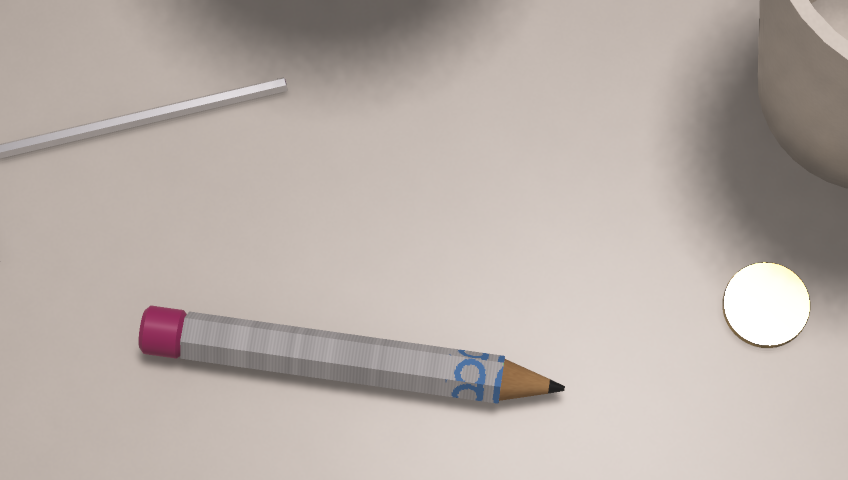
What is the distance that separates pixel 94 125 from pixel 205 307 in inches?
1.90

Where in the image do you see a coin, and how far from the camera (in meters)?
(766, 305), 0.496 meters

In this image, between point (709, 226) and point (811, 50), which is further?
point (709, 226)

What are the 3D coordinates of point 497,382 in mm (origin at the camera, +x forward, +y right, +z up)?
(483, 16, -30)

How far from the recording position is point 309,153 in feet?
1.67

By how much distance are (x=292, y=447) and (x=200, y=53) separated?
93 mm

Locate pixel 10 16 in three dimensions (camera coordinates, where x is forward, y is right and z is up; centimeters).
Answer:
(51.9, -9.4, 5.1)

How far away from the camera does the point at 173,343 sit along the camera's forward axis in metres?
0.49

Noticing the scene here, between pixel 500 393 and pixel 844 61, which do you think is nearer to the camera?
pixel 844 61

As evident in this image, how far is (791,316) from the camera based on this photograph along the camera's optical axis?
1.624 feet

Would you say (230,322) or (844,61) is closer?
(844,61)

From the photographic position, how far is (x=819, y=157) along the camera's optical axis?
0.49m

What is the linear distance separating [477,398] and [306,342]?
3.8 centimetres

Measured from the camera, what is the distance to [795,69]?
0.45m

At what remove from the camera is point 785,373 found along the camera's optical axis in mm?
493

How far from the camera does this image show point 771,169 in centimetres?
50.7

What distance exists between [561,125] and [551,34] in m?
0.02

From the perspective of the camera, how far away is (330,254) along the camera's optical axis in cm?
50.2
